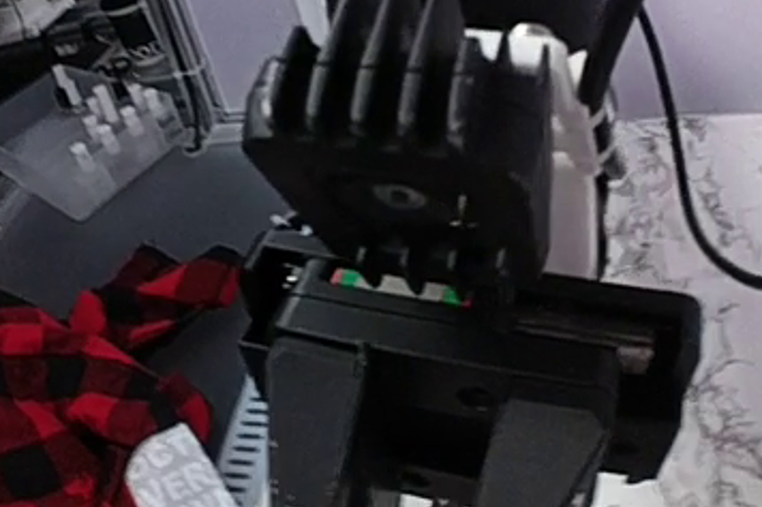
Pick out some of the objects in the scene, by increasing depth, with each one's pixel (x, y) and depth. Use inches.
- small white bottle: [153, 116]; 31.9 in
- small white bottle: [161, 108]; 32.3 in

